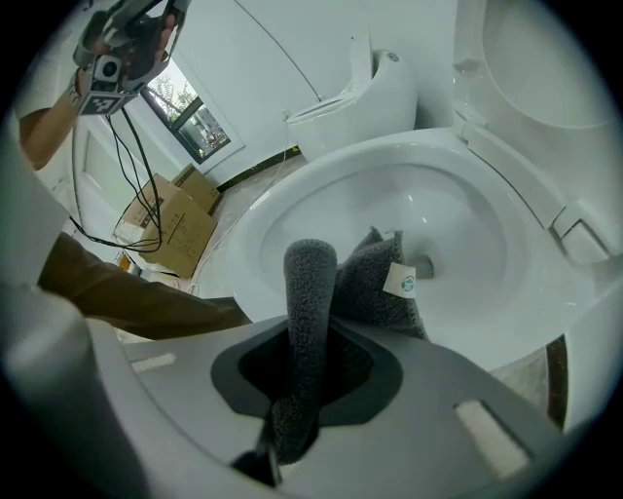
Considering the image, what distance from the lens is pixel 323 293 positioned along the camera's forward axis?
3.31 inches

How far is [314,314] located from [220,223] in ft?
4.756

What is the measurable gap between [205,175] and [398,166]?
7.169ft

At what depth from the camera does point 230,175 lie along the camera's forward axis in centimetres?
160.4

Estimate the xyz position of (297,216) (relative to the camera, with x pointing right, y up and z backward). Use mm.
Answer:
(-29, 56, -301)

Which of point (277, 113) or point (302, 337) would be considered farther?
point (277, 113)

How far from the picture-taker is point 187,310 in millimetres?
292

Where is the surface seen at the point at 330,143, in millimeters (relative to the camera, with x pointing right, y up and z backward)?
(91, 476, -621)

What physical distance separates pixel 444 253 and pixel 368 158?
0.267 metres

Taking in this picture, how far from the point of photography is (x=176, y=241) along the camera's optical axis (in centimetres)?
86.3

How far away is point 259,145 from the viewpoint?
4.396ft

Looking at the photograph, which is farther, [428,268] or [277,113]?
[277,113]

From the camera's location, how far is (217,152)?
1366mm

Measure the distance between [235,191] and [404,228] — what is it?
1.758 m

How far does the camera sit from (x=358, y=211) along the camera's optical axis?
1.024 feet

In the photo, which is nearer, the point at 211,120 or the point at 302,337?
the point at 302,337

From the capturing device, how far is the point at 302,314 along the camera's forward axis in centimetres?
8.1

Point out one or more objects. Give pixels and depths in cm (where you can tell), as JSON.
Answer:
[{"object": "cloth", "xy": [375, 284]}, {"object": "toilet", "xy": [291, 205], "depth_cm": 28.2}]
